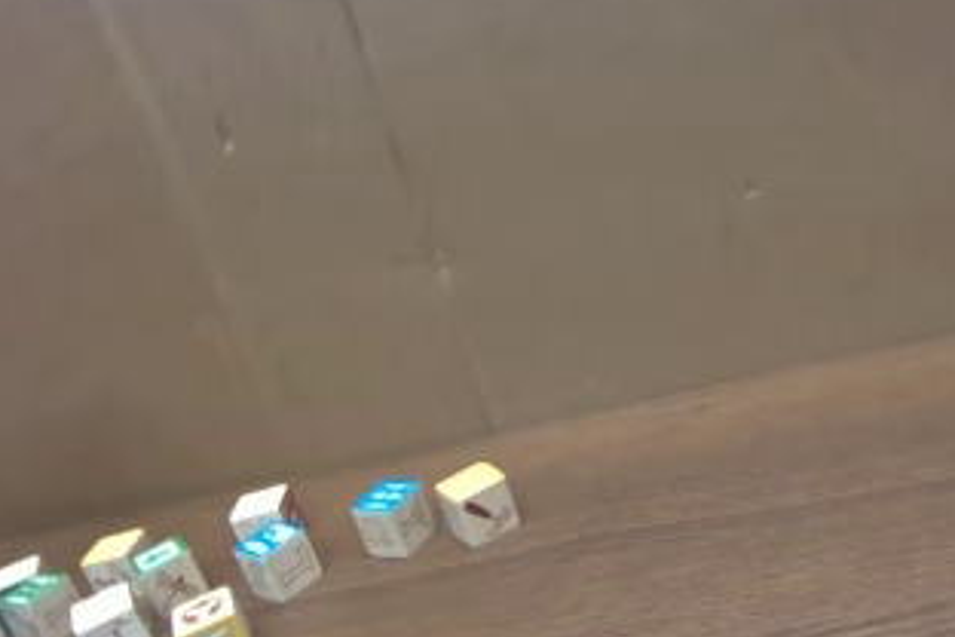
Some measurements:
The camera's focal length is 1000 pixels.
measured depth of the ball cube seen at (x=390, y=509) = 53 cm
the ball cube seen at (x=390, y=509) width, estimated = 4 cm
